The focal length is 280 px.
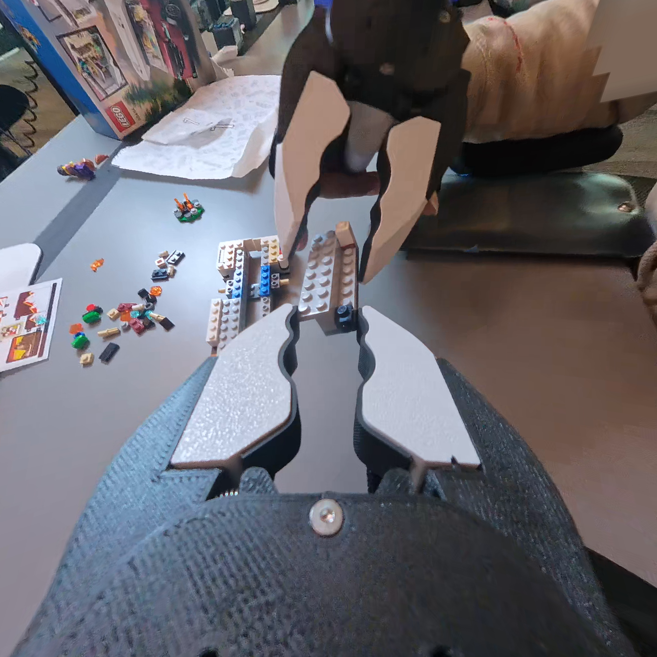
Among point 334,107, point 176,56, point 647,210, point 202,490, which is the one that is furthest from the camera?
point 176,56

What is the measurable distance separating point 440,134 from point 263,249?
0.165 m

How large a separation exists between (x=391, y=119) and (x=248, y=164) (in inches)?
8.98

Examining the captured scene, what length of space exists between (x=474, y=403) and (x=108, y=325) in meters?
0.301

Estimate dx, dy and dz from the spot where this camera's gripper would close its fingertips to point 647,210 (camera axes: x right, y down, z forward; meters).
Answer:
(0.272, -0.091, 0.090)

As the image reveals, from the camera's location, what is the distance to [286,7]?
2.709ft

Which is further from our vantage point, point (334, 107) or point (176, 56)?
point (176, 56)

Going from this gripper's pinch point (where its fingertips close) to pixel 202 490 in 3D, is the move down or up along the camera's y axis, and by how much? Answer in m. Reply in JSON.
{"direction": "down", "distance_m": 0.042}

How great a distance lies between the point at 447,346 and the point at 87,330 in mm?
316

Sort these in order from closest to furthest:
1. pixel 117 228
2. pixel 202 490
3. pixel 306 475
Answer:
pixel 202 490 → pixel 306 475 → pixel 117 228

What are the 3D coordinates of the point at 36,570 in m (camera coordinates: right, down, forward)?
(-0.176, 0.146, 0.166)

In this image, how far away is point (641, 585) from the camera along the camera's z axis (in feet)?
0.421

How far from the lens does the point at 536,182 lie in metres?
0.270

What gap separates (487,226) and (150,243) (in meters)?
0.345

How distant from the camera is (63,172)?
377 millimetres

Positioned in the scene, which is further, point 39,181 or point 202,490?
point 39,181

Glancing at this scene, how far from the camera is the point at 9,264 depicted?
0.303 m

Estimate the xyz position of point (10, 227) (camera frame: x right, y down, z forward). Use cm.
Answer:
(-39.8, -12.6, 34.5)

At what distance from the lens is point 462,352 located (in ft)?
0.681

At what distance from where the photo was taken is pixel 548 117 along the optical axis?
246 mm

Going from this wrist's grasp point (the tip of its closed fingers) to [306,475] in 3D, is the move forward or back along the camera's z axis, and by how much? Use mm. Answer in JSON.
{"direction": "forward", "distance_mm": 33}

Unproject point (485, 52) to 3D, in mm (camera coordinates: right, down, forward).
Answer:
(119, -209, 208)

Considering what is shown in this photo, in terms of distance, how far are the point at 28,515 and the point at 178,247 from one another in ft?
0.793

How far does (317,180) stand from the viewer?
0.142 metres

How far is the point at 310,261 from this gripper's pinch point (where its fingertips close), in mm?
28

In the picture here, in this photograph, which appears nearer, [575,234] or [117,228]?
[575,234]

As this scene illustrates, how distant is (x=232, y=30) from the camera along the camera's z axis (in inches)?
24.33
